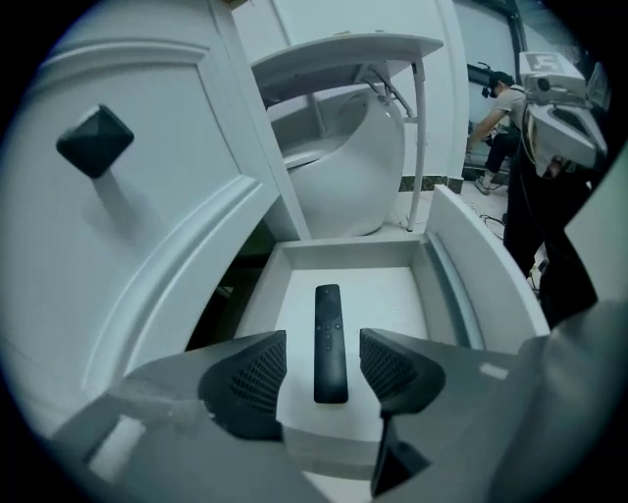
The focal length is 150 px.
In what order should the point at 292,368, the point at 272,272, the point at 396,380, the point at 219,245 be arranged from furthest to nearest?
1. the point at 272,272
2. the point at 292,368
3. the point at 219,245
4. the point at 396,380

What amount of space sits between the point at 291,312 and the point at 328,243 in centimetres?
11.6

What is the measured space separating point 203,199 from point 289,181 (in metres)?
0.146

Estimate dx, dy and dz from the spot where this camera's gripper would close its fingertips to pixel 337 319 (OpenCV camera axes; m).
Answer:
(0.018, 0.031, 0.065)

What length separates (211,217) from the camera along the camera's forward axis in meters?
0.091

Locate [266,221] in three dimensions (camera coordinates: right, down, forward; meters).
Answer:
(-0.075, -0.047, 0.213)

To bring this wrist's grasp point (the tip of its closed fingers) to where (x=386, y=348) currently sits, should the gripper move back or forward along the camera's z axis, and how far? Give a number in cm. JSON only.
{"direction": "back", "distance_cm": 4.9}

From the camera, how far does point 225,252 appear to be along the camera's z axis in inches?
3.98

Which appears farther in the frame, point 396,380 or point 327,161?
point 327,161

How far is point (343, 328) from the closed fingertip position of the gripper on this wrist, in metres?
0.081

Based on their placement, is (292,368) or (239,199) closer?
(239,199)

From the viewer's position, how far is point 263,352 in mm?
63

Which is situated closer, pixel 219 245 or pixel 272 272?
pixel 219 245

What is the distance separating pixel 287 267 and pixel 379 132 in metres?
0.500

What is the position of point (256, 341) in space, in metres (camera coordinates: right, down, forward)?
(-0.032, 0.047, 0.068)

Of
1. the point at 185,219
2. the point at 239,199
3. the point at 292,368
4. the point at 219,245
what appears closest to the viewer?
the point at 185,219

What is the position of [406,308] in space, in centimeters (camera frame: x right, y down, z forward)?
(11.5, 7.2, 16.6)

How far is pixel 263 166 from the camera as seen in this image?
0.487 ft

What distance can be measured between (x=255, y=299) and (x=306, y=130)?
90.4cm

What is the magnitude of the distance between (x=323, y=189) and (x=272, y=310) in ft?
1.323

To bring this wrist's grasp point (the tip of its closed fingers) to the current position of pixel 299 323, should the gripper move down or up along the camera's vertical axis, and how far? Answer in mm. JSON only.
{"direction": "down", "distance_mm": 48}

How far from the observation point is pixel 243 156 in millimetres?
120

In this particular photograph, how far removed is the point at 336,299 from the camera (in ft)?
0.634

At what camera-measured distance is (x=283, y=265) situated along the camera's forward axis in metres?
0.231

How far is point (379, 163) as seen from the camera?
0.433 meters

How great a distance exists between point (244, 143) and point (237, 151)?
1.5 centimetres

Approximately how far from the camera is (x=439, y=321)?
0.402ft
